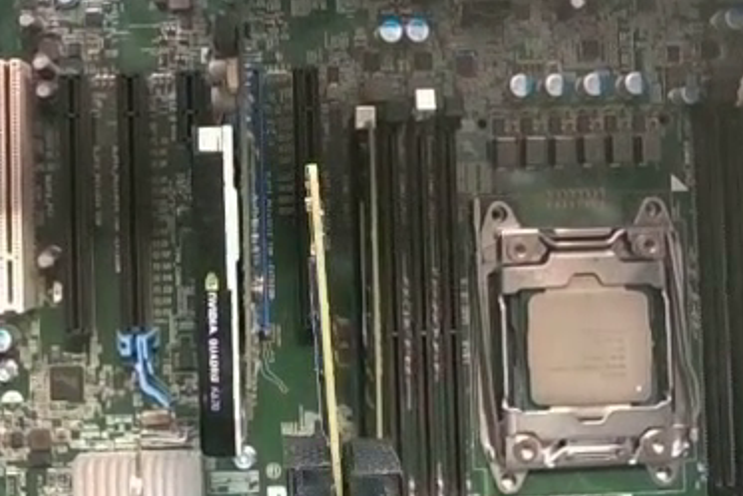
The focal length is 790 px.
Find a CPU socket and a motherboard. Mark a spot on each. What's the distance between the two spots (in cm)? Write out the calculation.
CPU socket: pixel (580, 343), depth ≈ 27.4 cm
Motherboard: pixel (500, 94), depth ≈ 28.3 cm
Difference in the image plane ≈ 9.1 cm
Depth difference = 28.3 - 27.4 = 0.9 cm
Total distance = √(difference in the image plane² + depth difference²) = √(9.1² + 0.9²) = 9.1 cm
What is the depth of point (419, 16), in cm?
28.4
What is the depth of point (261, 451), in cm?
27.8
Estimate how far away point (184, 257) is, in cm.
27.7
